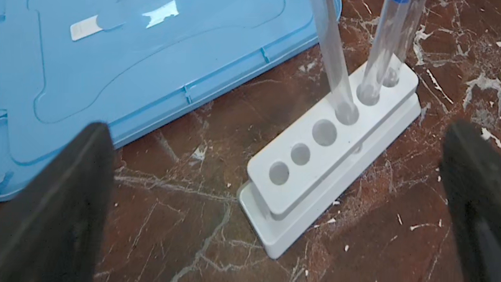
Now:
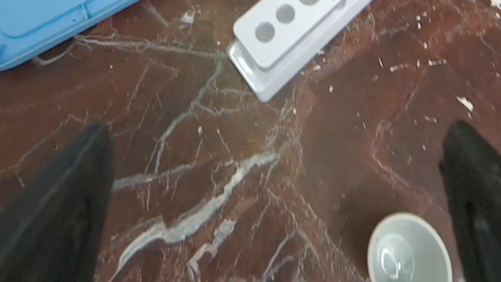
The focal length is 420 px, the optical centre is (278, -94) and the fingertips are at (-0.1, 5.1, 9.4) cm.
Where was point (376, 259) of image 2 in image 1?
out of view
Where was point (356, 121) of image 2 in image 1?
out of view
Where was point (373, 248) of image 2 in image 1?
out of view
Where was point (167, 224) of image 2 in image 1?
out of view
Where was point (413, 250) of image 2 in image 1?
out of view
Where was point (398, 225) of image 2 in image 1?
out of view
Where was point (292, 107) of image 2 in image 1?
[304, 267]
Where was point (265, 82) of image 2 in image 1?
[276, 233]
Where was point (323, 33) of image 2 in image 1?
[339, 179]
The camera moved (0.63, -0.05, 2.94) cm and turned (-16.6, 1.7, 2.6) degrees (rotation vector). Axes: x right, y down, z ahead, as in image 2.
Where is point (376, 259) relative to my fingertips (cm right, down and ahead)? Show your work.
Match in image 1: out of view, so can't triangulate
Estimated depth: about 23.2 cm
Right of the camera: about 5.4 cm
Down from the camera: about 18.3 cm
Offset = (right, down, depth) - fingertips = (5.4, 18.3, 23.2) - (-0.1, 5.1, 9.4) = (5.5, 13.2, 13.8) cm
Between the fingers? no
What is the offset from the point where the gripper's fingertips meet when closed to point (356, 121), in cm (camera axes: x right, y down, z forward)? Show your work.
Match in image 1: out of view, so can't triangulate
Estimated depth: about 30.0 cm
Right of the camera: about 5.6 cm
Down from the camera: about 14.3 cm
Offset = (right, down, depth) - fingertips = (5.6, 14.3, 30.0) - (-0.1, 5.1, 9.4) = (5.7, 9.2, 20.6) cm
Between the fingers? no
